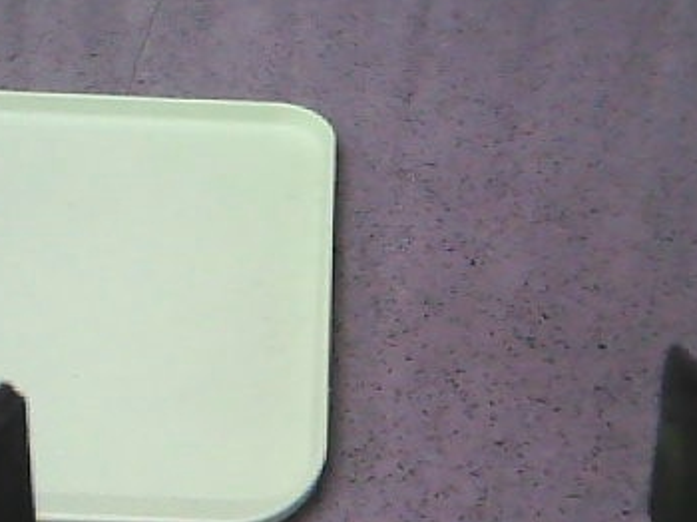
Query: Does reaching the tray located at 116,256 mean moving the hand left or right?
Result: Left.
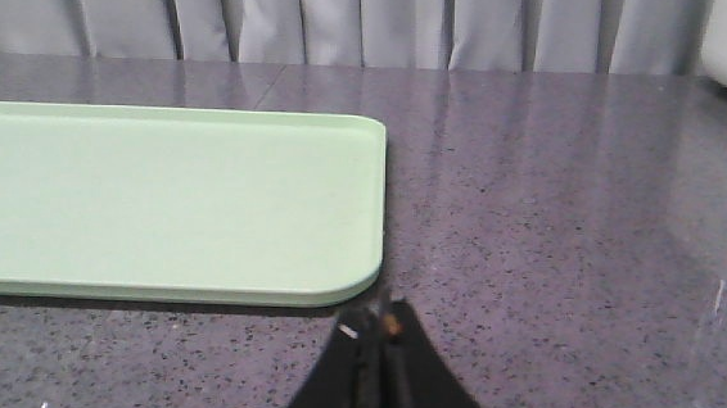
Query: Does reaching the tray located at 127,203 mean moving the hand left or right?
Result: Left.
